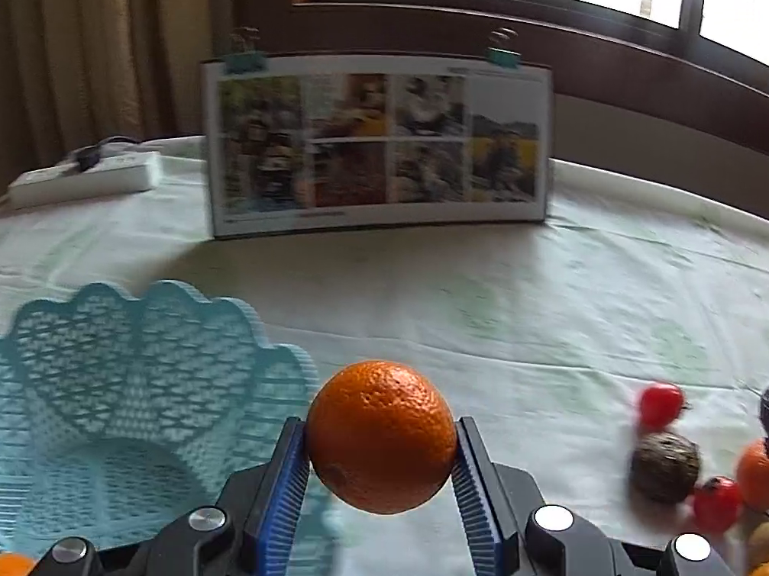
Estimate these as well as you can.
**A person stands across from the camera looking straight at it. To that person, is the dark brown wrinkled fruit seen at 663,459 on the right or left side of the small orange fruit seen at 379,435?**
left

**In the camera image, which one lacks the other on its left side: the dark brown wrinkled fruit seen at 663,459 or the small orange fruit seen at 379,435?**
the small orange fruit

**Would a gripper nudging the red tomato seen at 718,500 straight to the image's vertical midline push it left or right?**
left

